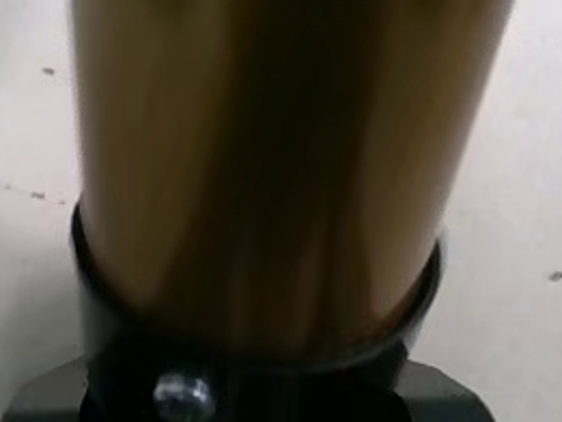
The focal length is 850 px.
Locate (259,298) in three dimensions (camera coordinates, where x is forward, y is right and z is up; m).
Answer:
(0.066, -0.002, -0.007)

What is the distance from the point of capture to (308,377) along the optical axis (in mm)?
67

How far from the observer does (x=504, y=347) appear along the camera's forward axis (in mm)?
117

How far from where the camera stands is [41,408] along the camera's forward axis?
0.072m

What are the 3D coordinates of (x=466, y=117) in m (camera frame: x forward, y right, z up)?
(0.064, 0.013, 0.007)

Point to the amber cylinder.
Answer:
(313, 35)

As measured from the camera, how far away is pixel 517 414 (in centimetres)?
11.0

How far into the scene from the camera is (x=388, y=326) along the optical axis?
2.71 inches

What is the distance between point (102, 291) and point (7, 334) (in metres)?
0.046

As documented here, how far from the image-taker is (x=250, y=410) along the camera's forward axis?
68 mm

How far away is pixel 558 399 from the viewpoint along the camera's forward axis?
0.112 m

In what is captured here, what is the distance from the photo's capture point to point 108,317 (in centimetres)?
6.6
